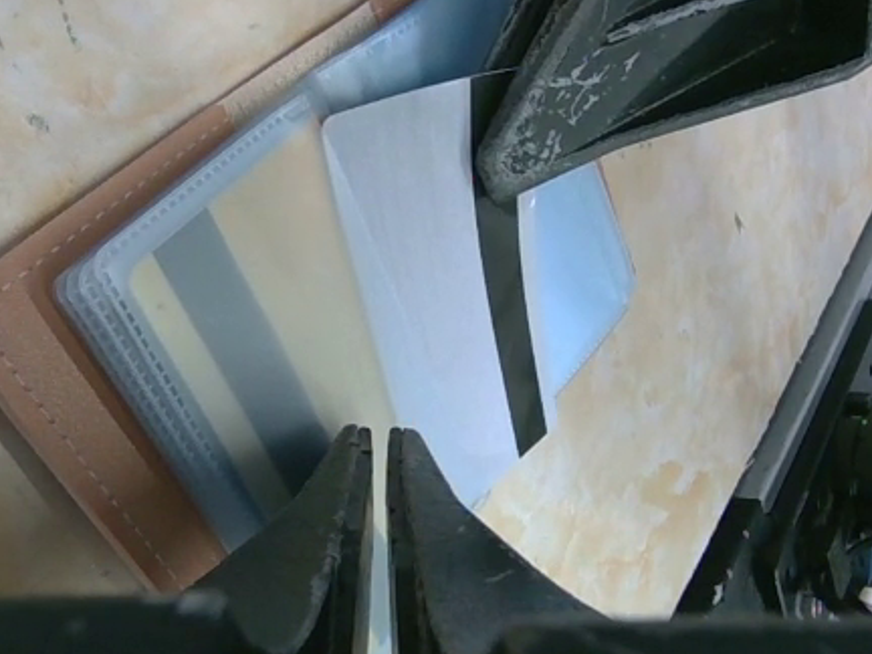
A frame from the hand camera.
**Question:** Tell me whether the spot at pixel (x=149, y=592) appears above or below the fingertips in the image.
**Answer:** below

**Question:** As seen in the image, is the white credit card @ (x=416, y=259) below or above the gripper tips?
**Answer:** above

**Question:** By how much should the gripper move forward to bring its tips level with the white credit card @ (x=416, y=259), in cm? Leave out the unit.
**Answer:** 3.8

